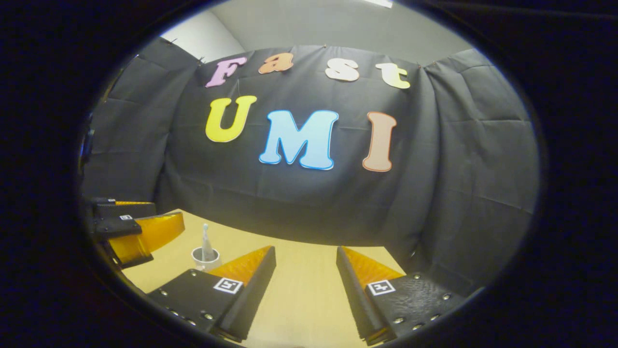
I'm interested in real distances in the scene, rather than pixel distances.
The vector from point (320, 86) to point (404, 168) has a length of 642 mm.
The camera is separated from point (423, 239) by 597 mm.
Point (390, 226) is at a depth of 677 mm.
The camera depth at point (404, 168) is 649 mm.
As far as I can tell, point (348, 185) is 681 mm from the camera.
